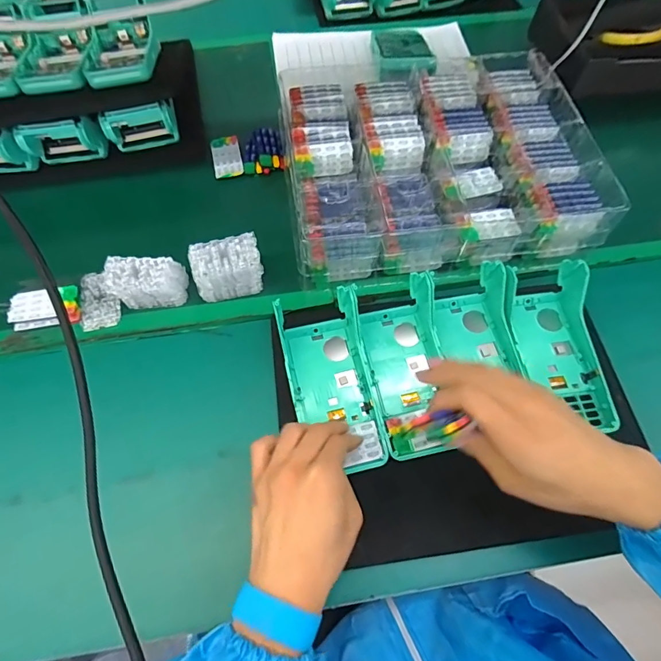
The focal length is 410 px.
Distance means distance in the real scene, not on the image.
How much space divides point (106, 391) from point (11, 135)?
31.4 cm

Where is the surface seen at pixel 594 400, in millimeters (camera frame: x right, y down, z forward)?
(260, 69, 407)

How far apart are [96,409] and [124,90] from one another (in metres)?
0.40

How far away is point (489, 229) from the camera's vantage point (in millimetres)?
443

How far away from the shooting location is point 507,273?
40.8 cm

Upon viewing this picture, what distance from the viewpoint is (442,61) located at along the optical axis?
0.64 m

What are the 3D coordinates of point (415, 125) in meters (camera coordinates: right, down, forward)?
(0.098, -0.238, 0.480)

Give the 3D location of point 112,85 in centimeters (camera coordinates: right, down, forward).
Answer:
(-26.6, -29.8, 50.4)

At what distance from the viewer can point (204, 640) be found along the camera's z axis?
28.0 centimetres

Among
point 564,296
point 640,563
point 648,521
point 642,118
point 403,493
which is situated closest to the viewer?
point 648,521

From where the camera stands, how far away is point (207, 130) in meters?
0.64

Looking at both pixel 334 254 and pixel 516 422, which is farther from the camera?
pixel 334 254

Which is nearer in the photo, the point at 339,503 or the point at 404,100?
the point at 339,503

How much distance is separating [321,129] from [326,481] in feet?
1.26

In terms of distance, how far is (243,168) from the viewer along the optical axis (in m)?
0.53

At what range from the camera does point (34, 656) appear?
1.138 ft

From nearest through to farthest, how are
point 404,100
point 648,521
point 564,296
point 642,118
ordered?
point 648,521
point 564,296
point 404,100
point 642,118

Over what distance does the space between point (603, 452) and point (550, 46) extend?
598mm

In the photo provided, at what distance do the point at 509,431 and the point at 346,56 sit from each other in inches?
24.24

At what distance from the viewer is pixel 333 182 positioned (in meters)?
0.49

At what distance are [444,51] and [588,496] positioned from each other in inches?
26.13

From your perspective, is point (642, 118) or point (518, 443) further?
point (642, 118)

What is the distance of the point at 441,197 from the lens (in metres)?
0.45
